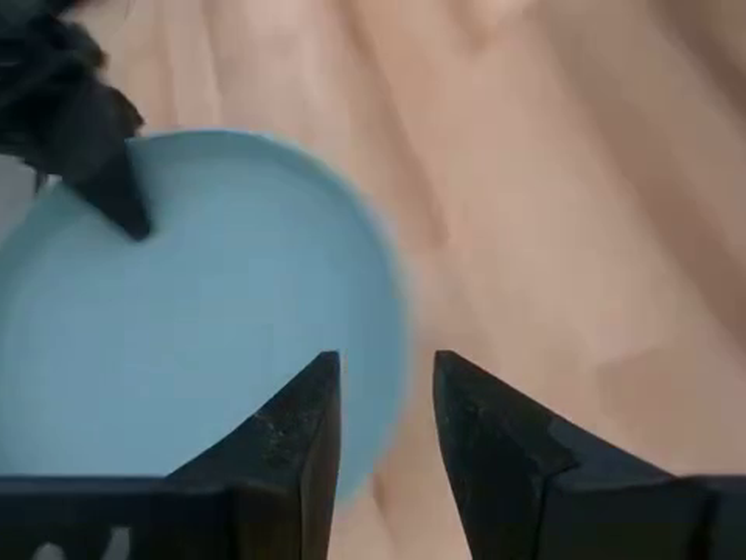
Check: the plate seen at (185, 311) lies to the left of the end effector?
yes
what is distance of the plate seen at (185, 311) to the camera
~242 millimeters
